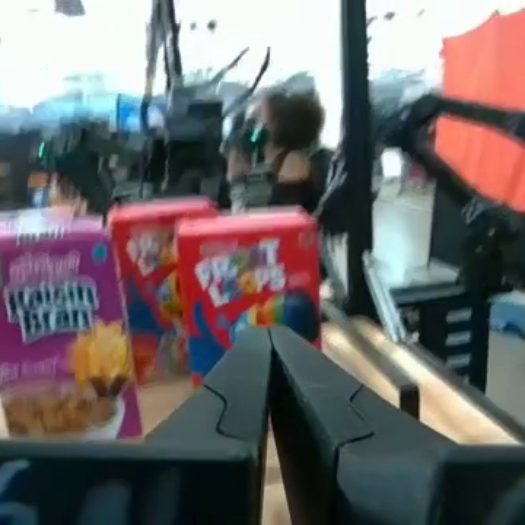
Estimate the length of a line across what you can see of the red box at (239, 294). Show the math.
Actual span ≈ 7.5 cm
Opposite edges: (181, 304), (319, 281)
Span in the image = √((319 - 181)² + (304 - 281)²) = 140 px
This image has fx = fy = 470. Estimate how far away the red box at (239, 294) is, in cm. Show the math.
Depth = focal length × actual span / span in the image = 470 × 7.5 / 140 = 25.2 cm
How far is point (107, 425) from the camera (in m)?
0.278
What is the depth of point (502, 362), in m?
2.827
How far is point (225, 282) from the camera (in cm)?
25.2
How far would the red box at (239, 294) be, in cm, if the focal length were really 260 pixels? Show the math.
Depth = focal length × actual span / span in the image = 260 × 7.5 / 140 = 13.9 cm
